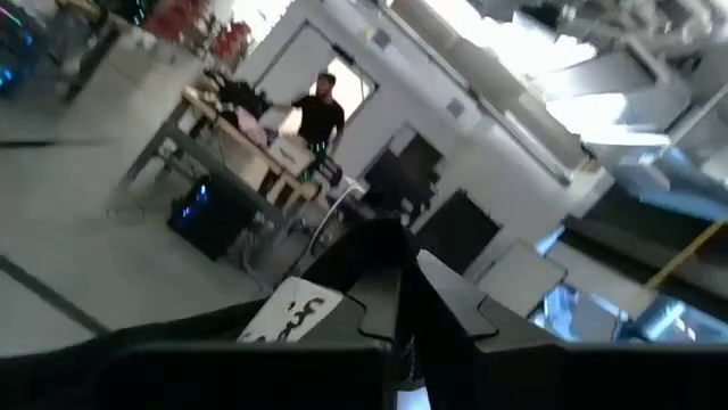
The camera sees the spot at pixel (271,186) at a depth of 2.973 m.
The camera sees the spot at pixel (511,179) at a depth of 3.976 m.
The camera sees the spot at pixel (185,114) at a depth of 2.927 m.
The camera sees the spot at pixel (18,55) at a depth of 2.456 m.
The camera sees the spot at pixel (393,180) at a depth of 3.094 m.
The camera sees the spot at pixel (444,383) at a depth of 0.071 m.
